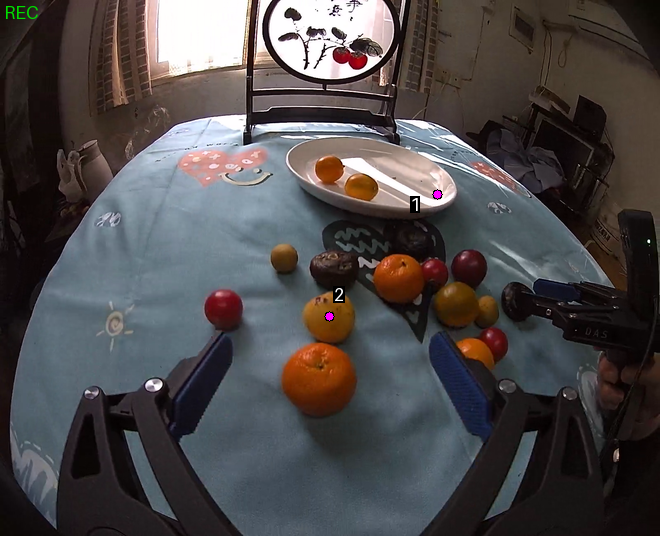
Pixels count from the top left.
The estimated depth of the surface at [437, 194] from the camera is 36 cm.
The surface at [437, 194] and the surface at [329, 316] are 29 cm apart.
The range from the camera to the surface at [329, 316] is 17 cm.
